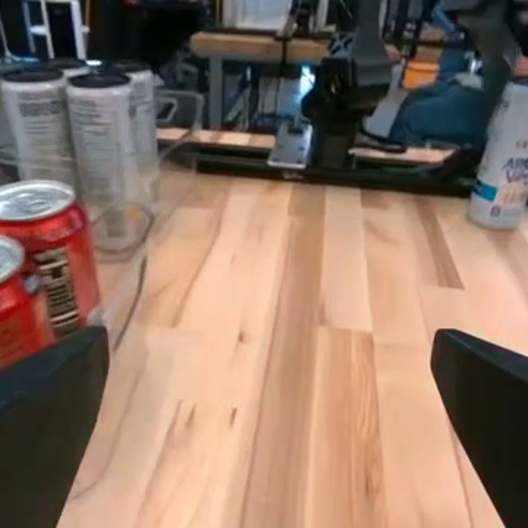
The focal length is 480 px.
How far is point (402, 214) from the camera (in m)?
0.563
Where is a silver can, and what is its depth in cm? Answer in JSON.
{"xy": [97, 90], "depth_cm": 39.0}
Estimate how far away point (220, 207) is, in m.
0.566
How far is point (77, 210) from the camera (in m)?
0.285
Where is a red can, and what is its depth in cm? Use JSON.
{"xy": [31, 211], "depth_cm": 26.6}
